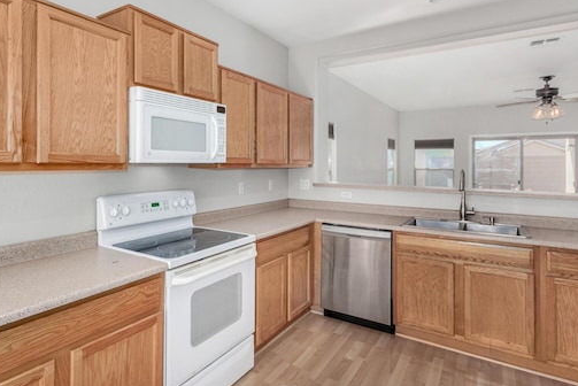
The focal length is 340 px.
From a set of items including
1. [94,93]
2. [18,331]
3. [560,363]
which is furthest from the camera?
[560,363]

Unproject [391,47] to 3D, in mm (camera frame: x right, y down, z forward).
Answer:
(962, -1391, 3264)

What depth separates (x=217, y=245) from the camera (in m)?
2.01

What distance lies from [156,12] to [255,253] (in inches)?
71.6

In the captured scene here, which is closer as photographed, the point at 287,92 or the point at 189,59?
the point at 189,59

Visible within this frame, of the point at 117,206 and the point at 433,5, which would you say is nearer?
the point at 117,206

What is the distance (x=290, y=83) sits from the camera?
150 inches

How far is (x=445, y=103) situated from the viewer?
6327 millimetres

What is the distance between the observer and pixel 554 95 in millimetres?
4136

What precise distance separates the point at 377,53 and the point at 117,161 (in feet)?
8.88

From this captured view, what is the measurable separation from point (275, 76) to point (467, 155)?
14.3 feet

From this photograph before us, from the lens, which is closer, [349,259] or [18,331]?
[18,331]

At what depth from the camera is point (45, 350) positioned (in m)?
1.19

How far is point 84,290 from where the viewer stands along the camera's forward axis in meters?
1.28

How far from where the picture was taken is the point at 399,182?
6.81 metres

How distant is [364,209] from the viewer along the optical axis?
3560mm

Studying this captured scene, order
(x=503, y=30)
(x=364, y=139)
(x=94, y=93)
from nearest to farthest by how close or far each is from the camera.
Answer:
(x=94, y=93) < (x=503, y=30) < (x=364, y=139)

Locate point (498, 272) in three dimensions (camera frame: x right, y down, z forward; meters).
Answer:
(1.43, 0.54, 2.52)

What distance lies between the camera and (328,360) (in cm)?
254

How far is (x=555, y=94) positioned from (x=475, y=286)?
2.95m

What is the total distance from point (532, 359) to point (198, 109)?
2746mm

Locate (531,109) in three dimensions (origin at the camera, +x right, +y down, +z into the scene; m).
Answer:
(3.95, -1.39, 5.90)

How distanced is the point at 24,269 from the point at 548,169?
6.39 meters
